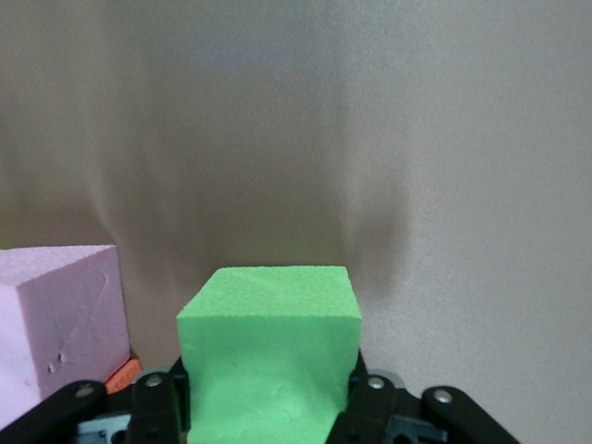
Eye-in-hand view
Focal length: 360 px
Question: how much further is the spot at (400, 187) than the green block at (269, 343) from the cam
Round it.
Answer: 5cm.

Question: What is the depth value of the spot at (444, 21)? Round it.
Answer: 15cm.

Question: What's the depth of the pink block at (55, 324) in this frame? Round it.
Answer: 14cm.

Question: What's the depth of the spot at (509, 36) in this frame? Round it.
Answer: 15cm.

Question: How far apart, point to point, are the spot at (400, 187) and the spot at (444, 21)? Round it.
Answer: 7cm.

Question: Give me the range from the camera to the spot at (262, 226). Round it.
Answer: 17cm.

